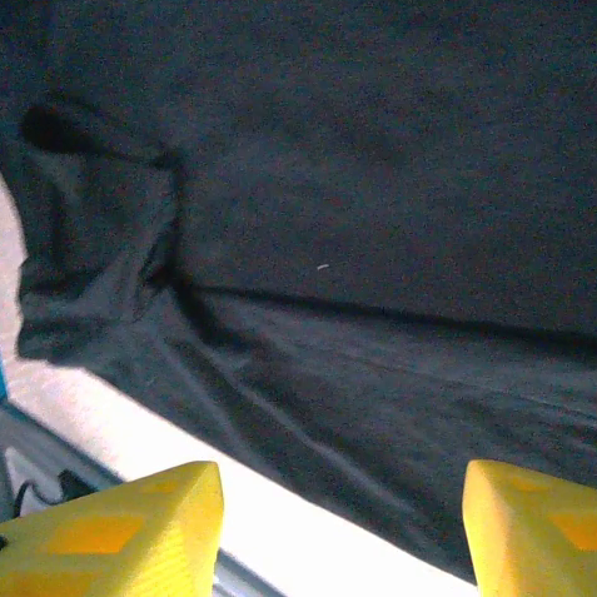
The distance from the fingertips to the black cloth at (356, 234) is 15cm.
